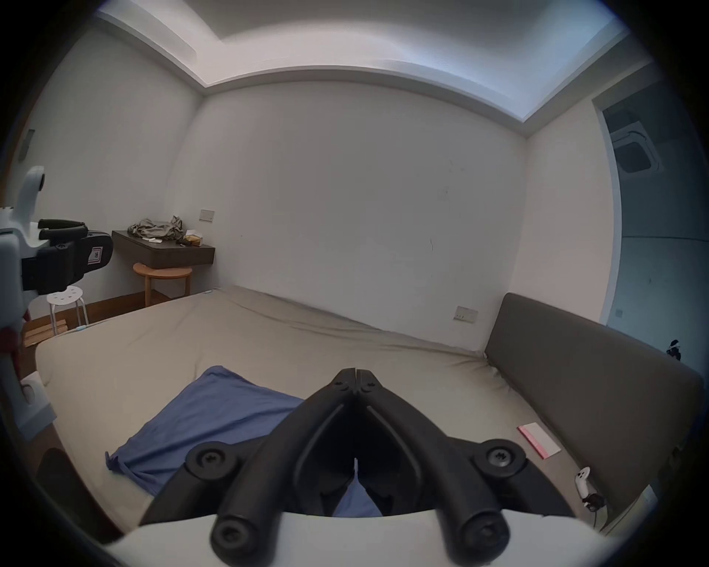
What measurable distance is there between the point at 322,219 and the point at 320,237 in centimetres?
12.3

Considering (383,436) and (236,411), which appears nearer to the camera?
(383,436)

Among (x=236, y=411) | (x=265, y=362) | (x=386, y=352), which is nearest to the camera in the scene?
(x=236, y=411)

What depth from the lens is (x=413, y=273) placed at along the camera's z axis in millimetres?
1367

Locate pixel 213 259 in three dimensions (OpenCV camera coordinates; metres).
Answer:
(-1.177, -0.208, 1.511)

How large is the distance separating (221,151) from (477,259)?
2.284 m

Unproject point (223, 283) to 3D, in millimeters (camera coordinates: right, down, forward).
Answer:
(-1080, -3, 1529)

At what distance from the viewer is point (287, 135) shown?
4.316ft

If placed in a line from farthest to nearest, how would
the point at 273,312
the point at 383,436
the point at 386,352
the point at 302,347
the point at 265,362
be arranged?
the point at 273,312, the point at 386,352, the point at 302,347, the point at 265,362, the point at 383,436

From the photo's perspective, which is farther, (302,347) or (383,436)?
(302,347)

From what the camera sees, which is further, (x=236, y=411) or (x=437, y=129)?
(x=437, y=129)

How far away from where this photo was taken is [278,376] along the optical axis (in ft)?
2.179

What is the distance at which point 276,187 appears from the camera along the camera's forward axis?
1.379 meters

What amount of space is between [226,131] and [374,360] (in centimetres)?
220.4

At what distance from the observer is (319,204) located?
4.488 ft

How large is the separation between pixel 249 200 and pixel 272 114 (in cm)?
80.2

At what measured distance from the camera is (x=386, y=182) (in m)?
1.305

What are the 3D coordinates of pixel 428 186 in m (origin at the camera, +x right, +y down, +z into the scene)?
(0.508, -0.665, 1.279)

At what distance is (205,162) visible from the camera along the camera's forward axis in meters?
1.406

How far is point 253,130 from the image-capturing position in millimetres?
1329

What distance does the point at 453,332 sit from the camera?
1.389 meters

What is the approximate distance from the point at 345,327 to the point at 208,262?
4.063 feet

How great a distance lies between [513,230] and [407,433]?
172.6cm
